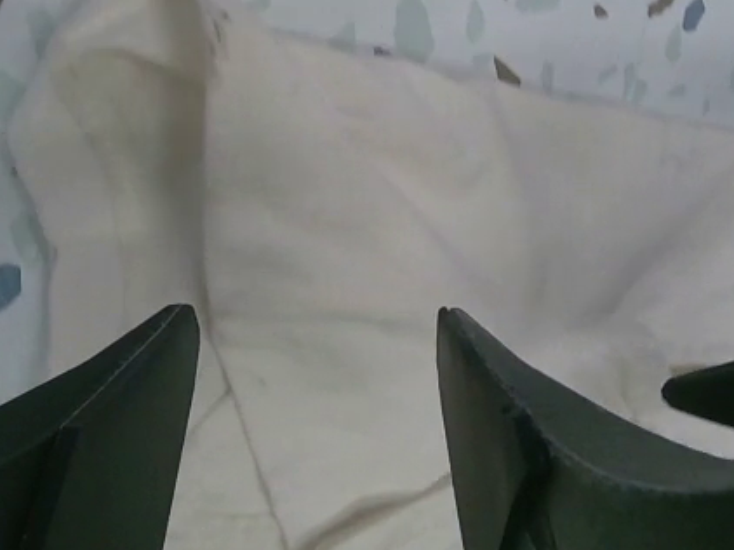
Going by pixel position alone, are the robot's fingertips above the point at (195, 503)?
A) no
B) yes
B)
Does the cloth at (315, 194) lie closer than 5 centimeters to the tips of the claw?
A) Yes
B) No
B)
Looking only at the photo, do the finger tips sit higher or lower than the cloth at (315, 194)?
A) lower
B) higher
A)
